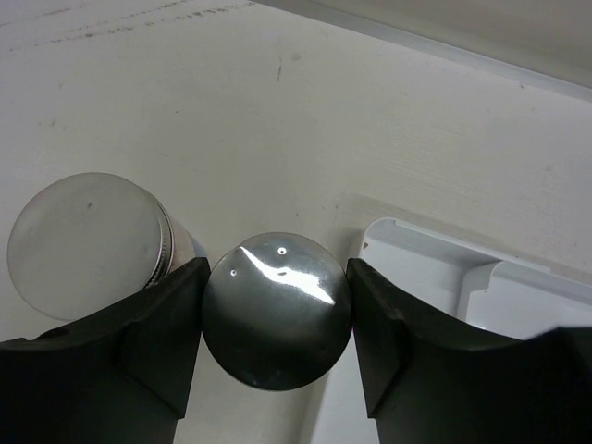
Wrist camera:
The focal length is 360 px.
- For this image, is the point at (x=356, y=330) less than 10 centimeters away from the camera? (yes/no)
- no
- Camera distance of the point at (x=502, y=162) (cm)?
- Close to 31.9 centimeters.
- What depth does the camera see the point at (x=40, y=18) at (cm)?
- It's about 32.6 centimeters away.
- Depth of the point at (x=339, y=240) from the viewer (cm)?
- 29.4 centimeters from the camera.
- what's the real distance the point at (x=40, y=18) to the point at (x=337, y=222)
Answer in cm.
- It comes to 32.7 centimeters.
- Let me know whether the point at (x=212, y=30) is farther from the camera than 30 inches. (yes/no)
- no
